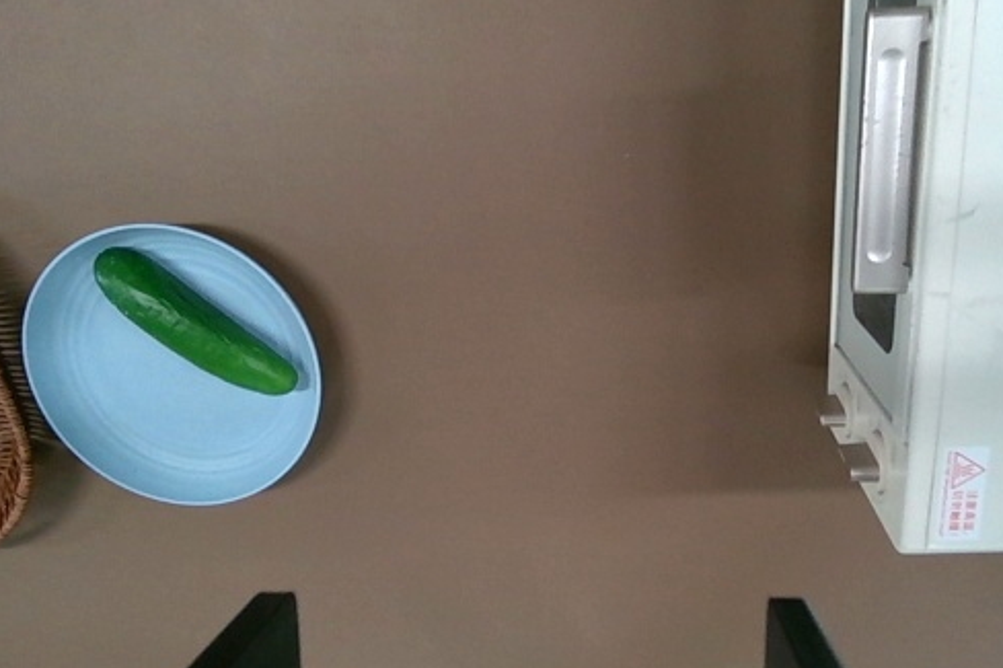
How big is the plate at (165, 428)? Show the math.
Real span ~ 22.8 cm
Edges: (61, 253), (283, 475)
Apparent span = sqrt((283 - 61)**2 + (475 - 253)**2) = 314 px
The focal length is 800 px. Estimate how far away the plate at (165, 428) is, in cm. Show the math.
Distance from the camera = focal length * real span / apparent span = 800 * 22.8 / 314 = 58.1 cm
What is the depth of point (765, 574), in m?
0.67
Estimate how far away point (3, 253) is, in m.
0.59
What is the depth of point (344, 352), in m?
0.61
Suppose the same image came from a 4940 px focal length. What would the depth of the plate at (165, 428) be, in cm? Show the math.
Distance from the camera = focal length * real span / apparent span = 4940 * 22.8 / 314 = 358.7 cm
